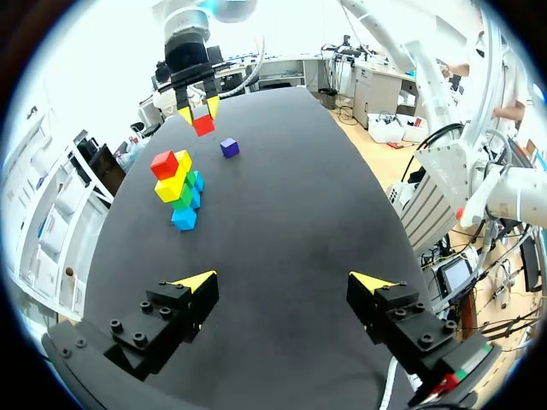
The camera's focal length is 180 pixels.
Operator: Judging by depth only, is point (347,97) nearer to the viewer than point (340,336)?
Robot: No
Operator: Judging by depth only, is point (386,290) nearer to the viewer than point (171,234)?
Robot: Yes
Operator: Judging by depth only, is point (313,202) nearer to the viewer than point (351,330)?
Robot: No
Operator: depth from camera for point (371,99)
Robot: Roughly 1.490 meters from the viewpoint.
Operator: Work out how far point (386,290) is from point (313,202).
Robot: About 0.224 meters, straight-line.
